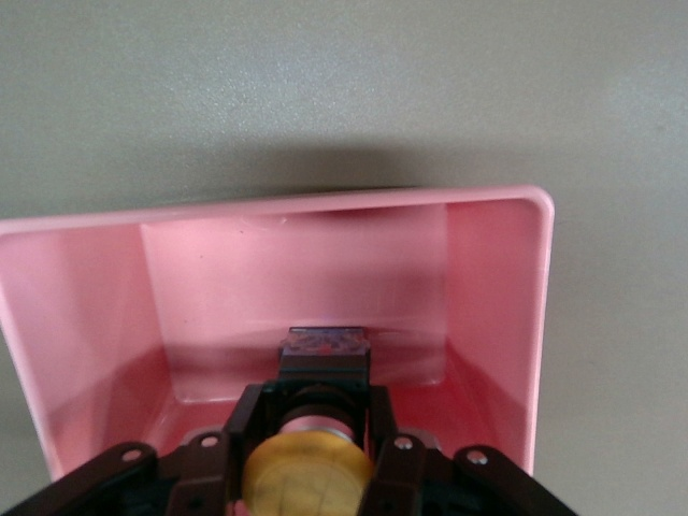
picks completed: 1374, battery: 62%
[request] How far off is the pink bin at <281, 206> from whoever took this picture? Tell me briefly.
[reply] Its depth is about 12 cm.
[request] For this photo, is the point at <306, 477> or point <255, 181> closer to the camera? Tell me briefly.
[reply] The point at <306, 477> is the nearer one.
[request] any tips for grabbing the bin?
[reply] Pinch one wall at the rim with one finger inside and one outside, and lift slowly so it doesn't tip.
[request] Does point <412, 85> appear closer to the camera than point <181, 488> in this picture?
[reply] No.
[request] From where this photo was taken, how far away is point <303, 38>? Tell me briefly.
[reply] Roughly 16 cm.
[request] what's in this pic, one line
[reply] A wrist-camera view of a black gripper with a round yellow part over a pink bin on a grey surface.
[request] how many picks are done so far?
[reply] 1374 picks are completed.
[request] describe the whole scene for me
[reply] A pink rectangular bin sits on a plain grey surface, seen from above. Black gripper parts reach in from the bottom edge, with a round yellow piece between them. There is some shadow inside the bin and along its top edge.
